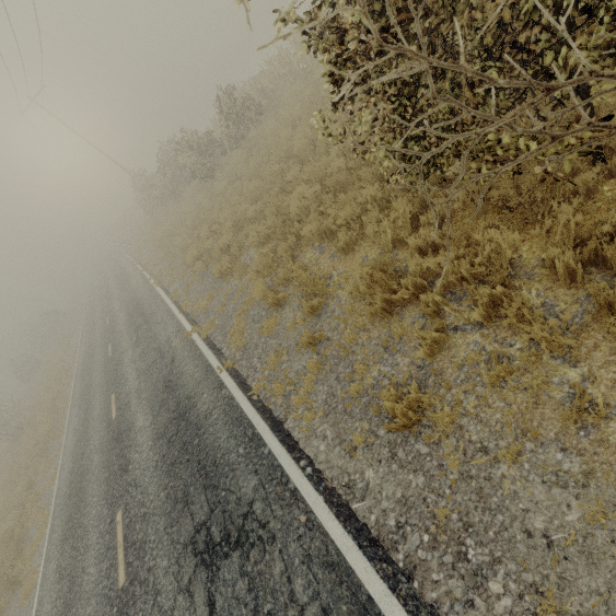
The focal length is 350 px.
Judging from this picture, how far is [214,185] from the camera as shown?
59.3 feet

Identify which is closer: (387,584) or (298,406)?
(387,584)

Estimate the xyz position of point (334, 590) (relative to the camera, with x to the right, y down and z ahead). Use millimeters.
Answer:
(265, 2834, 3585)

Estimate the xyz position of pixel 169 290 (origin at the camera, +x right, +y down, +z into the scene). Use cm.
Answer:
(-605, -78, 1537)

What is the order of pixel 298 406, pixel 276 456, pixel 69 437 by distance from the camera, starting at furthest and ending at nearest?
pixel 69 437 → pixel 298 406 → pixel 276 456

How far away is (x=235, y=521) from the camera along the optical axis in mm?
5038

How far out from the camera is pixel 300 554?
4.06m

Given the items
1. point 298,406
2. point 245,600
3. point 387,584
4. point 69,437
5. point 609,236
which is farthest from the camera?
point 69,437

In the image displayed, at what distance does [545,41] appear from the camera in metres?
2.95

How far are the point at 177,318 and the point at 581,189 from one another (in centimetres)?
1116

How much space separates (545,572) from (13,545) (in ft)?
51.8

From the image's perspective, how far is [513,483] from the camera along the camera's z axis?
307 centimetres

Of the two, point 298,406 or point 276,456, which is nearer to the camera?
point 276,456

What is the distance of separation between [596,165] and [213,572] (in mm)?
6949

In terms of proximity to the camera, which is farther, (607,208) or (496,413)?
(607,208)

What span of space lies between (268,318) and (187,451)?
3.06 m

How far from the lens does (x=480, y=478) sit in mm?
3275

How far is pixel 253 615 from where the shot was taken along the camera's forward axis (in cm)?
407

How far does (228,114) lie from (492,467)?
792 inches

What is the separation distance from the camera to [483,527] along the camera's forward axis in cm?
308

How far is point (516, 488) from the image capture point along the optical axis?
120 inches
